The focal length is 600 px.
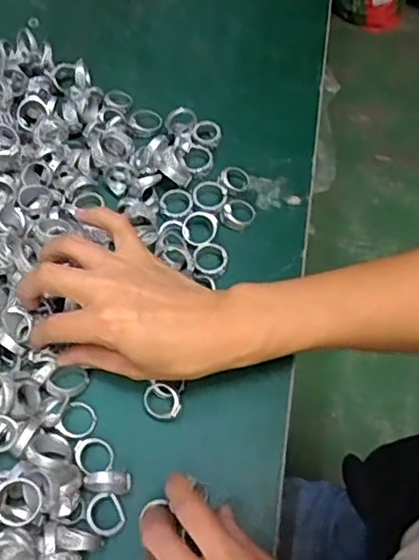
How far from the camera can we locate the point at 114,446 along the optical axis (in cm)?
38.2

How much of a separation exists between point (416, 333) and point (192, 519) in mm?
179

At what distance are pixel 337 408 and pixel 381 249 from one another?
37.0cm

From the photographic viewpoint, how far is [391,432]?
1135 mm

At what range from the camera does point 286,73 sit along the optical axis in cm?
55.1

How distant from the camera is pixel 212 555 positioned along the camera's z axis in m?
0.301

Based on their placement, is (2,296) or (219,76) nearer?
(2,296)

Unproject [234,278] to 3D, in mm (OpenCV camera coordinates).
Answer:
(18, -1, 443)

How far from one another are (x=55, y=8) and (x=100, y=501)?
458 millimetres

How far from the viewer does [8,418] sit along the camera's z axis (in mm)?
365

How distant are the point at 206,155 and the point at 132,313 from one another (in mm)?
194

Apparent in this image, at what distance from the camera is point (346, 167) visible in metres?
1.402

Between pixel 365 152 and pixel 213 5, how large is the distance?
3.065 ft

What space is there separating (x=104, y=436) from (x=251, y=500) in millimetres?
99

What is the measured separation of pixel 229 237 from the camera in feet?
1.500

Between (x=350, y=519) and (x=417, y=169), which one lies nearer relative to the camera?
(x=350, y=519)

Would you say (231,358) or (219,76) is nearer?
(231,358)

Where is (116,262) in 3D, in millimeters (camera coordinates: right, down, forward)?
(-56, -11, 361)

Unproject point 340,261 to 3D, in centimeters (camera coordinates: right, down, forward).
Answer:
(27.5, -4.0, 128.9)

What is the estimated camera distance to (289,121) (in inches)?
20.59

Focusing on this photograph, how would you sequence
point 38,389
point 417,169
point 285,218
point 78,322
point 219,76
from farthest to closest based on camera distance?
1. point 417,169
2. point 219,76
3. point 285,218
4. point 38,389
5. point 78,322

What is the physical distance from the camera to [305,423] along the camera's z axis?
111.2 centimetres

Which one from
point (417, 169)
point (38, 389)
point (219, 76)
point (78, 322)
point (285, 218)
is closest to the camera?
point (78, 322)
